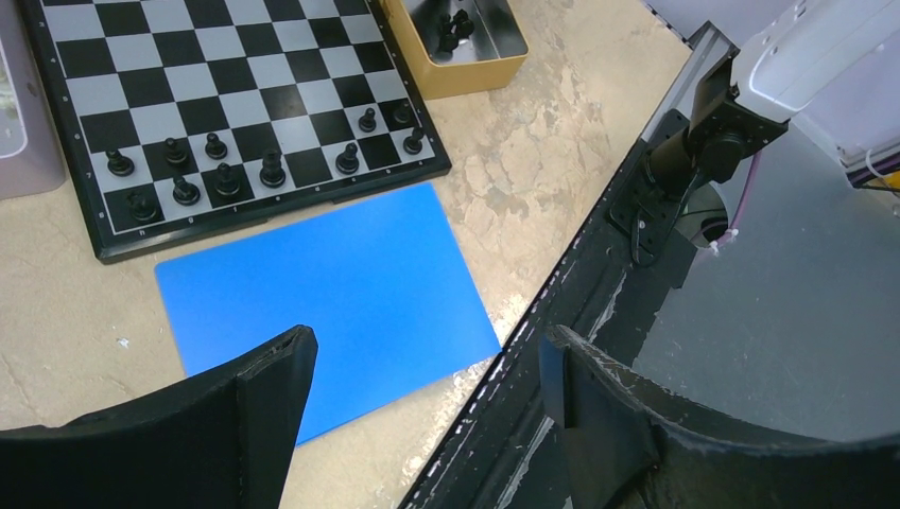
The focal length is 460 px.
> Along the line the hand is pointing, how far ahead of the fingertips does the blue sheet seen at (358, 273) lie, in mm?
159
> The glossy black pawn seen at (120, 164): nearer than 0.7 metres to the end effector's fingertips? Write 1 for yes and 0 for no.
1
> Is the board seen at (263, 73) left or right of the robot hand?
left
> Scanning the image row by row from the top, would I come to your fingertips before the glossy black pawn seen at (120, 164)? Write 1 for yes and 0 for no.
0
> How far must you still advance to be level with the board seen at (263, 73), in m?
0.294
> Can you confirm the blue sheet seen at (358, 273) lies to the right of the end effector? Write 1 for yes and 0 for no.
0
